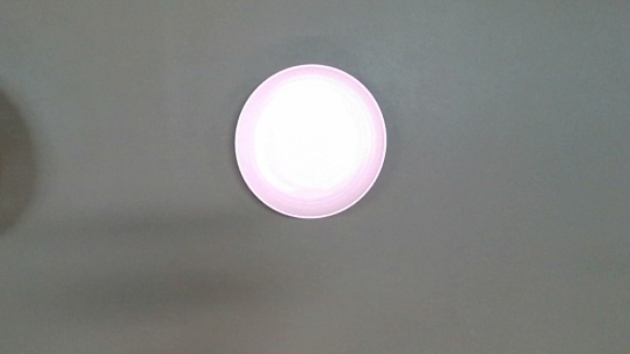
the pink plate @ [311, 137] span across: 7.7 inches
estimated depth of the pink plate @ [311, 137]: 23.4 inches
